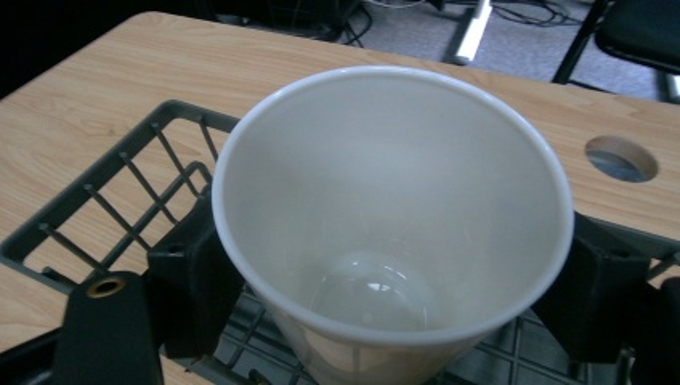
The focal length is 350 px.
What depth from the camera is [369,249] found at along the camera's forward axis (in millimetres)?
145

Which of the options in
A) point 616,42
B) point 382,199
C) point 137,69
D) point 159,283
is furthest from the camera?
point 616,42

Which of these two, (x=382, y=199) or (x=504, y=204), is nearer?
(x=504, y=204)

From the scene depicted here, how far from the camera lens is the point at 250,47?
39.0 centimetres

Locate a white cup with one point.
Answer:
[393, 210]

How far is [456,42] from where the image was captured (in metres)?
1.464

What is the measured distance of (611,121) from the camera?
0.965 ft

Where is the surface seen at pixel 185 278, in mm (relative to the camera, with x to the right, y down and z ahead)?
(-29, 16, 65)

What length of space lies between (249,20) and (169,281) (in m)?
1.607

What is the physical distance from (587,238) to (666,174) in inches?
10.70

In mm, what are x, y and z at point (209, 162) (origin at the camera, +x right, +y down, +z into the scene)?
(-105, -24, 282)

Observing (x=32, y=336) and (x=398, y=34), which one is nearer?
(x=32, y=336)

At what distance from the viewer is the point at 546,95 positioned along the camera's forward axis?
318 millimetres

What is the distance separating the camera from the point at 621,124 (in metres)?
0.292

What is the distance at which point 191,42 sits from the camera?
15.80 inches

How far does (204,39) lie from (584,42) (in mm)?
805

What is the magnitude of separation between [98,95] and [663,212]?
487mm

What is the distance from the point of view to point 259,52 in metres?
0.384
